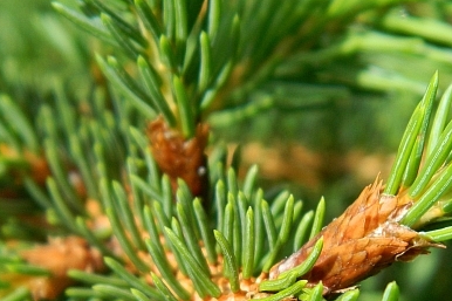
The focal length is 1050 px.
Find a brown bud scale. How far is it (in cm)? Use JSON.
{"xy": [361, 241], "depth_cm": 7.3}
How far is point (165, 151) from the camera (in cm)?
8.5
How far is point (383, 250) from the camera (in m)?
0.073
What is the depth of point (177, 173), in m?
0.086
